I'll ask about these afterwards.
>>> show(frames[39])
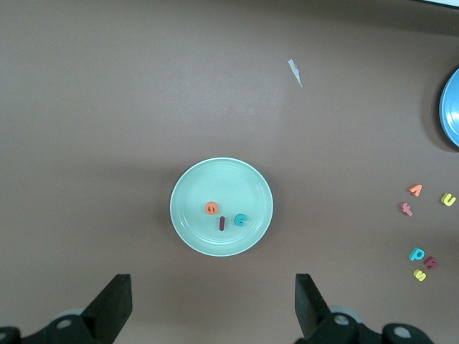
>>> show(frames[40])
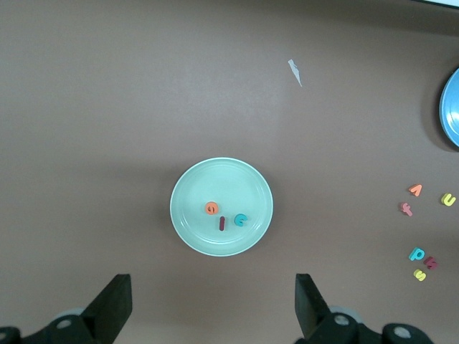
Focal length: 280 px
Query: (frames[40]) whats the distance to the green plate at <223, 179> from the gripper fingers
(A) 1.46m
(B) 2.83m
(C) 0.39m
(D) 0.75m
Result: C
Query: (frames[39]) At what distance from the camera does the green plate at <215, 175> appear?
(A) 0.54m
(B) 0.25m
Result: A
